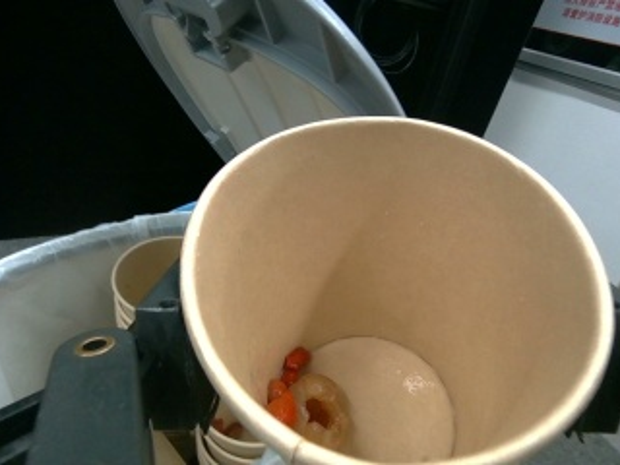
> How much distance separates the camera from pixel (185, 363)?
75mm
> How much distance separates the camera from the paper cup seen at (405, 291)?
138mm
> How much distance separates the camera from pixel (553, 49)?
1332mm
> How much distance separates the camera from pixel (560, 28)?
1302mm
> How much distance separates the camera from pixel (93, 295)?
283mm
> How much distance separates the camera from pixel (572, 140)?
1323mm
